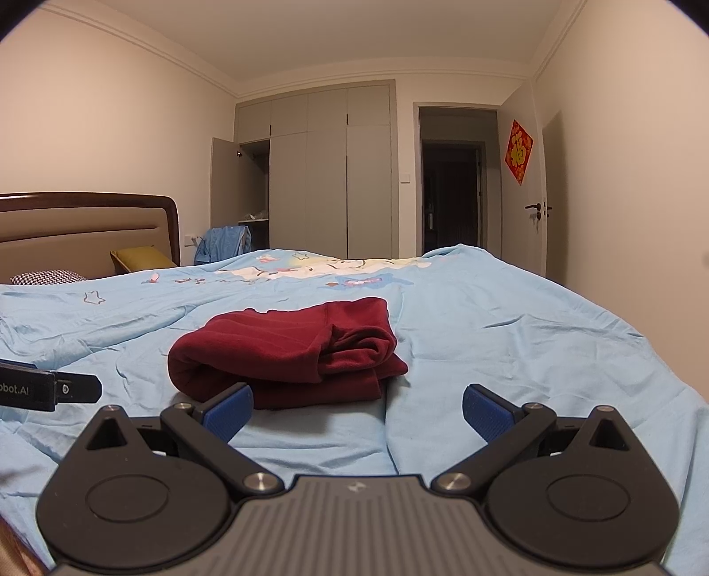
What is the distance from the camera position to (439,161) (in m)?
4.161

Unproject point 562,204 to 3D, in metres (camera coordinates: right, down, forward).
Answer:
(1.679, -0.833, 2.254)

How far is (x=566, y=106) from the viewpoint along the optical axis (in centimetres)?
185.7

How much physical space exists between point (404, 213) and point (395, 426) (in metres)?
2.875

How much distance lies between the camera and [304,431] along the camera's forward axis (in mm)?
257

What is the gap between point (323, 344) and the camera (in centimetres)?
28.8

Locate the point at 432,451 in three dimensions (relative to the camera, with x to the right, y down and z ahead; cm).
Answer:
(5.5, 11.1, 22.8)

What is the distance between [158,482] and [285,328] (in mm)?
347

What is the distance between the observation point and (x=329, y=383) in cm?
29.0

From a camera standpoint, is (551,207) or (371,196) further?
(371,196)

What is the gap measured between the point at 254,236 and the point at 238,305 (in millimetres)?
2868

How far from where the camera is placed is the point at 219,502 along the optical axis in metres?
0.046

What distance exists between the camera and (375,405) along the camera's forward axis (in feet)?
0.980

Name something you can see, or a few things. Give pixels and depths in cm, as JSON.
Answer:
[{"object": "headboard", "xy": [89, 231], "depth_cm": 140.8}, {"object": "grey wardrobe", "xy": [328, 177], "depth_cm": 299.3}]

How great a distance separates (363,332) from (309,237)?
293.1 cm

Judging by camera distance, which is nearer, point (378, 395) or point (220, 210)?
point (378, 395)

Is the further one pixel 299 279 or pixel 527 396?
pixel 299 279

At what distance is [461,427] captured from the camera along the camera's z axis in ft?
0.835
